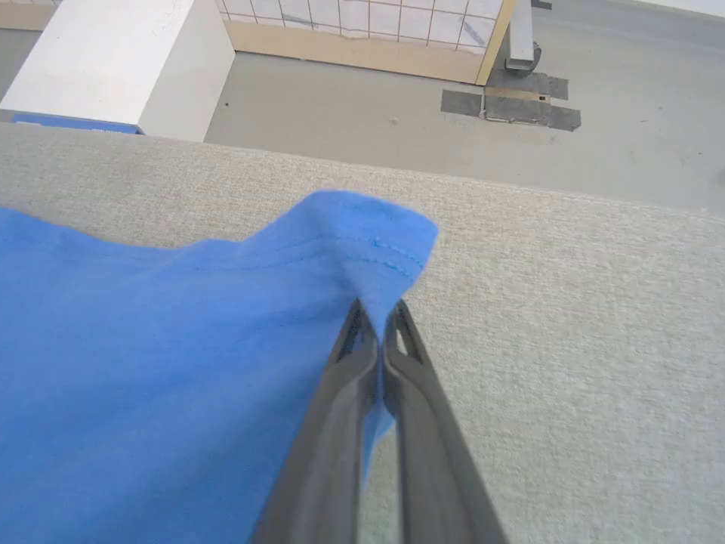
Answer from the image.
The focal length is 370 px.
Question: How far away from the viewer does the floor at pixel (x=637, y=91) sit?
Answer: 66.9 cm.

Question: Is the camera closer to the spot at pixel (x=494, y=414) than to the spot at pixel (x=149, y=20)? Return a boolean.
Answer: True

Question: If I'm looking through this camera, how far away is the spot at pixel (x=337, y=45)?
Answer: 65.0 cm.

